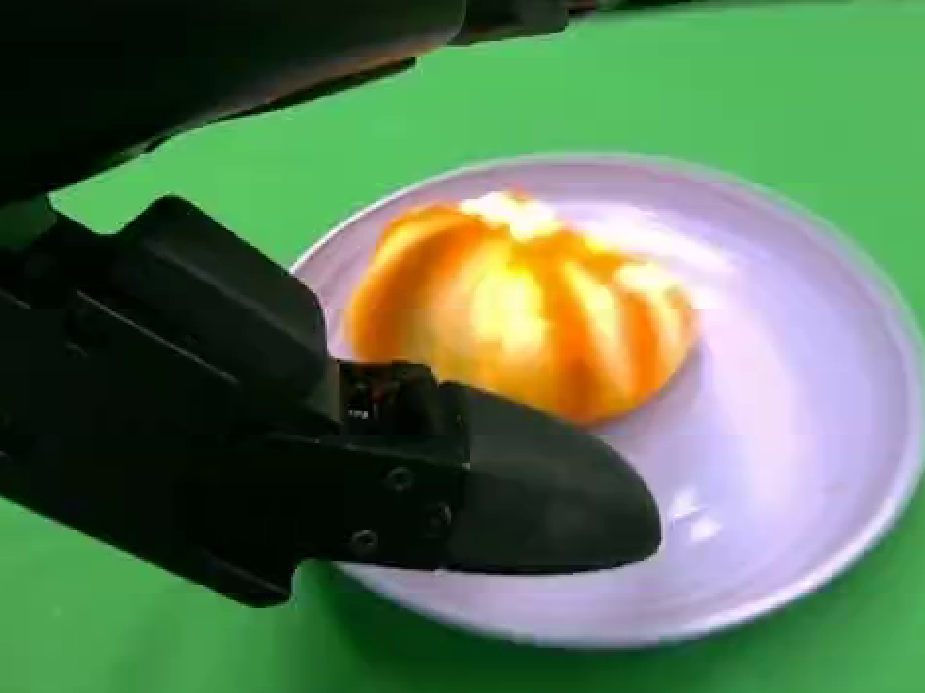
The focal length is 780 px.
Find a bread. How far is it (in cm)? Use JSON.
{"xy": [520, 302], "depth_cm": 22.3}
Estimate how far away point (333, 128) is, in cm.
42.2
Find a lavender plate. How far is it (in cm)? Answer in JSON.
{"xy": [805, 445], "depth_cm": 21.7}
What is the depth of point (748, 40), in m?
0.473
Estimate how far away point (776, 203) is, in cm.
28.0
